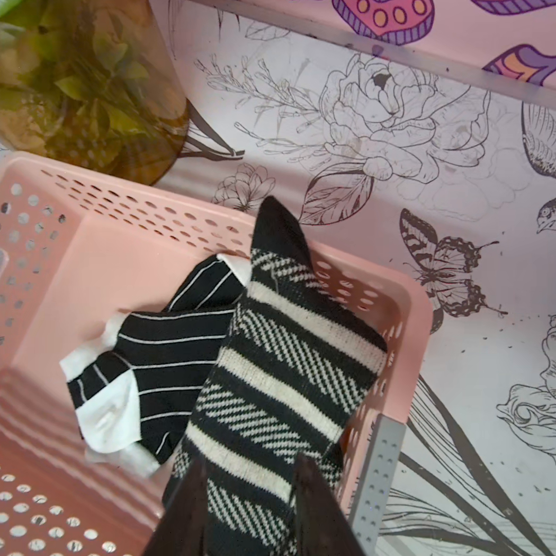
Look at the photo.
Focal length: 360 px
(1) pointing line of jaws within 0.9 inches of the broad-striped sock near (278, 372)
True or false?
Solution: false
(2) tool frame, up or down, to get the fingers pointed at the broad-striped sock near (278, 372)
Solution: down
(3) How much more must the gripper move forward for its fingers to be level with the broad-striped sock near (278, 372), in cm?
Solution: approximately 9.3 centimetres
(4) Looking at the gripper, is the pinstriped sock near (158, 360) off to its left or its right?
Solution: left
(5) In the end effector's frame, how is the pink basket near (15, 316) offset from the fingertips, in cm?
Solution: 19.1 centimetres left; 6.8 centimetres down; 17.9 centimetres forward
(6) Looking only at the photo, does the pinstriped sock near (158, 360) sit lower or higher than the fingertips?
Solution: higher
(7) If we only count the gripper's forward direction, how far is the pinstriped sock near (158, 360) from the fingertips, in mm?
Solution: approximately 141 millimetres
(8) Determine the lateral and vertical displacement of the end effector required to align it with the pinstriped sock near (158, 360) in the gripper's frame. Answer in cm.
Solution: 6.7 centimetres left; 7.8 centimetres down
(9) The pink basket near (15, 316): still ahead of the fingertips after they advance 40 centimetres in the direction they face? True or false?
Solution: false
